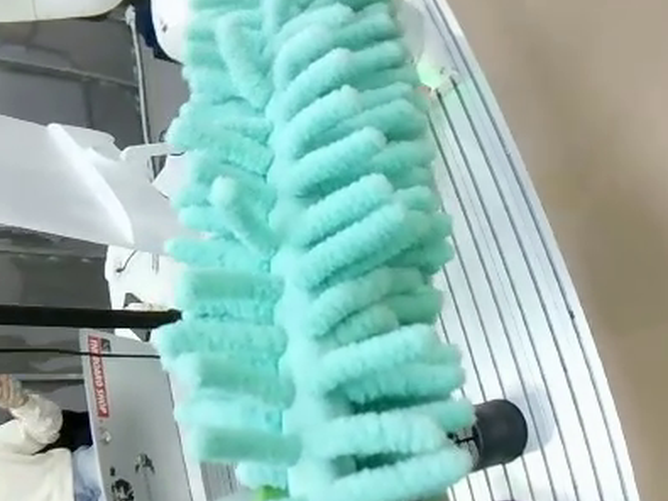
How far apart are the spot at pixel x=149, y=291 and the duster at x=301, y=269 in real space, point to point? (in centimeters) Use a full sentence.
The vector from the spot at pixel x=149, y=291 to the duster at x=301, y=269 has a length of 112.6 cm.
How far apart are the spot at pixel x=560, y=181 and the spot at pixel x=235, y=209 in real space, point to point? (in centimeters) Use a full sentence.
The vector from the spot at pixel x=560, y=181 to the spot at pixel x=235, y=209 has a length of 46.5 cm.
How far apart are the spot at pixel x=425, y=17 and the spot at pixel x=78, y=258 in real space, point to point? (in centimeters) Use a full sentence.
The vector from the spot at pixel x=425, y=17 to the spot at pixel x=78, y=258 has a length of 229.6 cm.
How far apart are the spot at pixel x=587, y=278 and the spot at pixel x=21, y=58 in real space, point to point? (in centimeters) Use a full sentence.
The vector from the spot at pixel x=587, y=278 to the spot at pixel x=21, y=58 has a length of 322.5 cm.
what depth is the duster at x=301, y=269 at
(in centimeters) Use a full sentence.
The distance from the camera to the duster at x=301, y=269 is 12.0 cm.
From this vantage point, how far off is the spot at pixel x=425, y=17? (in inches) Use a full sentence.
From the viewpoint of this photo, the spot at pixel x=425, y=17 is 33.5 in away.
